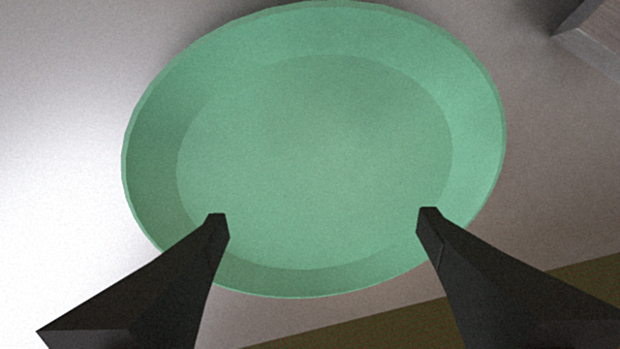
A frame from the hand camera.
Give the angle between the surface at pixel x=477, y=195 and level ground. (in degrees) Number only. 38
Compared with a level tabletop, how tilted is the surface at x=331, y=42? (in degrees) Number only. 31
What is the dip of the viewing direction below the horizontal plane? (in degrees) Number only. 51
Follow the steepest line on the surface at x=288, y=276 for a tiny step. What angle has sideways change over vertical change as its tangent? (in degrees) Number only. 59
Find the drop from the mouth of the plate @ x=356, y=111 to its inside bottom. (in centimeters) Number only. 1.3
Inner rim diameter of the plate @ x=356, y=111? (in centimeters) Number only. 20.6
